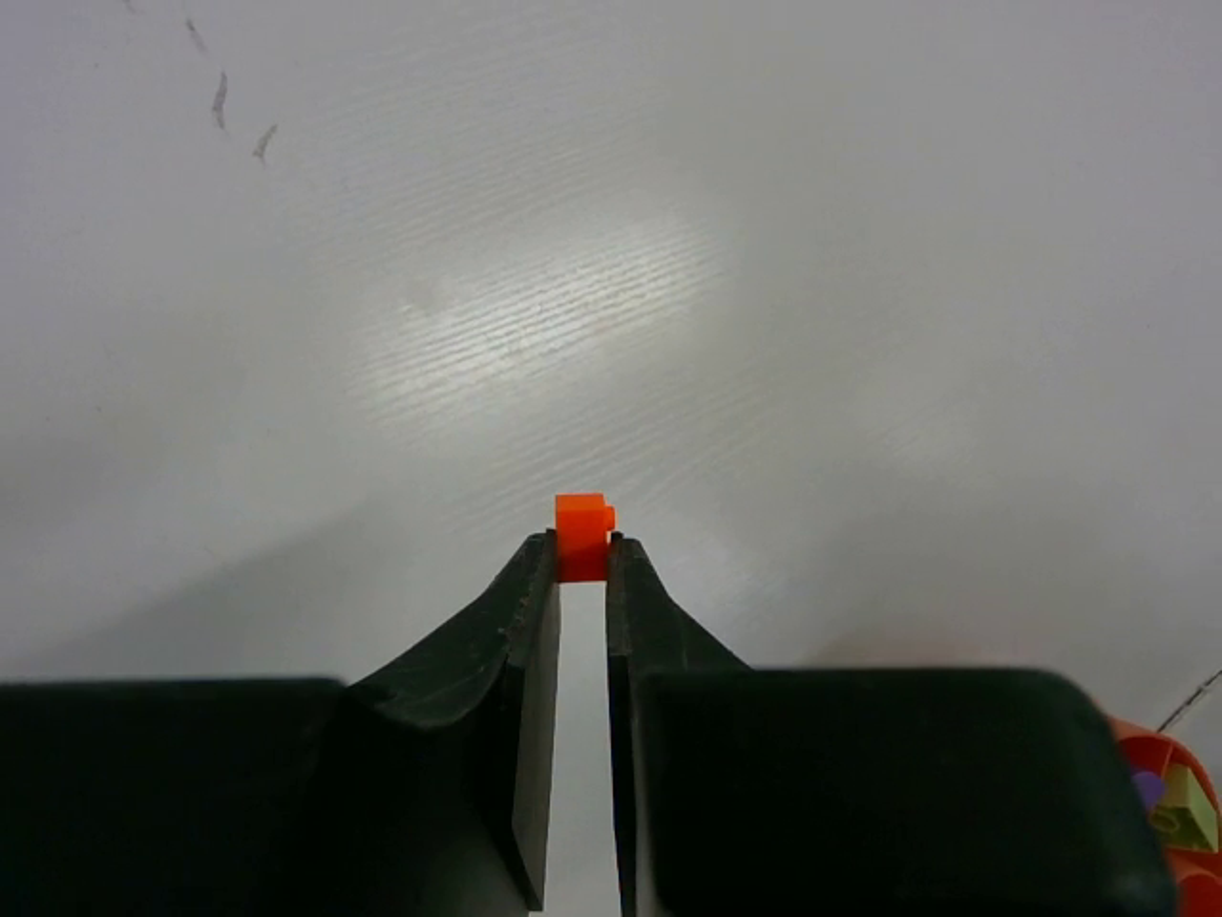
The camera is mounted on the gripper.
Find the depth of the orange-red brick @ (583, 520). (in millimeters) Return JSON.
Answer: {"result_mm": 152}
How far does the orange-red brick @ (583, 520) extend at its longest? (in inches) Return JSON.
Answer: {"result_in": 0.7}
